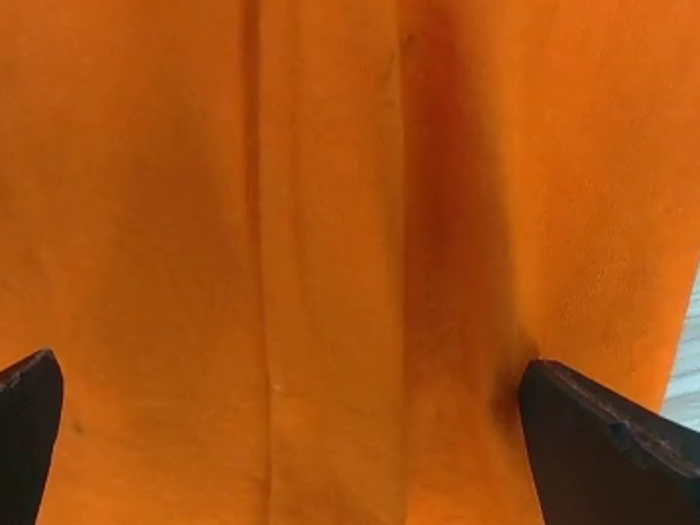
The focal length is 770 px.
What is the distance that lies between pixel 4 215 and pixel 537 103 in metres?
0.102

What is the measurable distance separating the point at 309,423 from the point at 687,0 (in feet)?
0.335

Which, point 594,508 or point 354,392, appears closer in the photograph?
point 594,508

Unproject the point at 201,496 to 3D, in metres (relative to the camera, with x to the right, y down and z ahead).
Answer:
(-0.032, 0.050, 0.164)

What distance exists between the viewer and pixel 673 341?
0.150 metres

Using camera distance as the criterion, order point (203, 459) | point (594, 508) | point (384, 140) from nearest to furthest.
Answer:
1. point (594, 508)
2. point (384, 140)
3. point (203, 459)

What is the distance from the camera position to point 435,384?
0.153 metres

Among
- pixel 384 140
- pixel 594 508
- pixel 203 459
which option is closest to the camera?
pixel 594 508

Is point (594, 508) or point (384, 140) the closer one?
point (594, 508)

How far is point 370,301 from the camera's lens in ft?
0.473

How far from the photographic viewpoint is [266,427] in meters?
0.158

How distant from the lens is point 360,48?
0.434 feet

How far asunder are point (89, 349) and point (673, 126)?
0.390 feet

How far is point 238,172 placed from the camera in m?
0.143

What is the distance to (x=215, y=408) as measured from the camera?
15.7 cm

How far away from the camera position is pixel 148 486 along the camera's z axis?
0.163 m

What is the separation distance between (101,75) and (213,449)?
0.078m

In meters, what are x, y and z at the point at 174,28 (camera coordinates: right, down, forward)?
(-0.031, -0.041, 0.136)

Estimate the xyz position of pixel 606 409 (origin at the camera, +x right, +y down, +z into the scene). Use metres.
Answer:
(0.038, 0.022, 0.116)

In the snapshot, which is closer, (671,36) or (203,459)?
(671,36)

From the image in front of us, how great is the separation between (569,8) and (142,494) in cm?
12.8

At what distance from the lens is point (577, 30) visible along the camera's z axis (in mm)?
135
